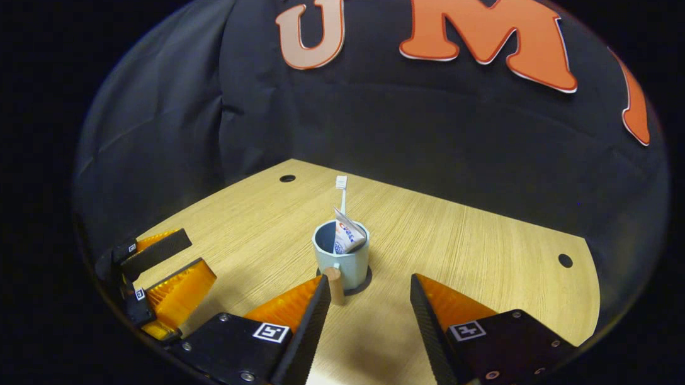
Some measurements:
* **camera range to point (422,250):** 39.4 cm
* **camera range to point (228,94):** 59.1 cm
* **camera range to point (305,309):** 9.9 cm
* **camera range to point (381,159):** 49.1 cm
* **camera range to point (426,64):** 27.9 cm
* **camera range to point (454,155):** 36.8 cm
